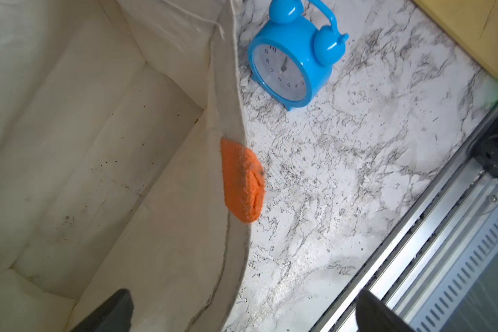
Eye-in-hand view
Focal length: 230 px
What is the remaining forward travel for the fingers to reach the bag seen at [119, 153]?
About 230 millimetres
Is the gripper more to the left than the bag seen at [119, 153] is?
No
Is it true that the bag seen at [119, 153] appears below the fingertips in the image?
No
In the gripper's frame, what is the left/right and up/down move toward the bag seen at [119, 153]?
165 millimetres left, 34 millimetres down
